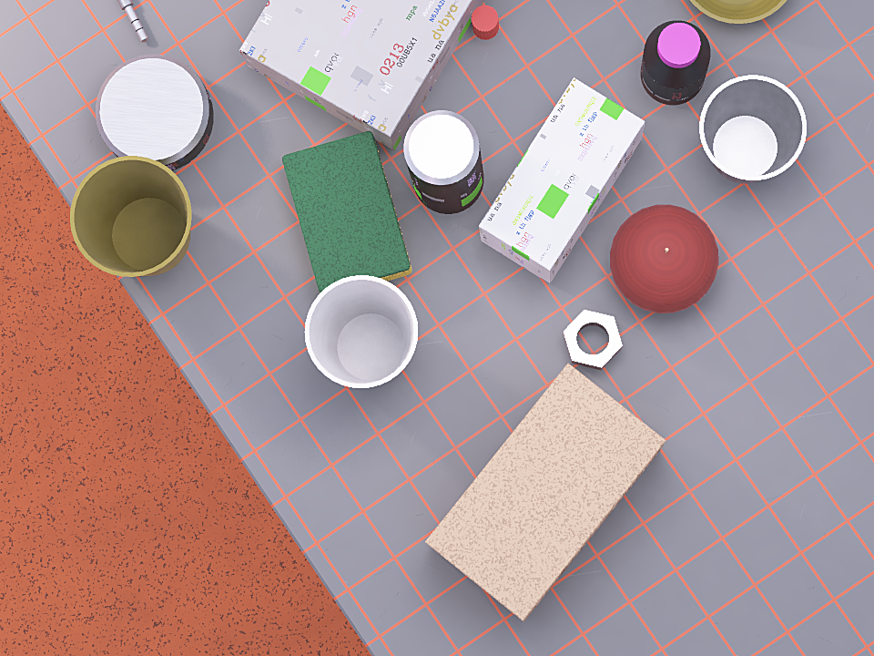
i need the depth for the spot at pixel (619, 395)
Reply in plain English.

192 cm or so.

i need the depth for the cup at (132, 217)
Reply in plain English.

195 cm or so.

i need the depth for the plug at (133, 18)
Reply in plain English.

196 cm or so.

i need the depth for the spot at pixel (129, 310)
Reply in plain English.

257 cm or so.

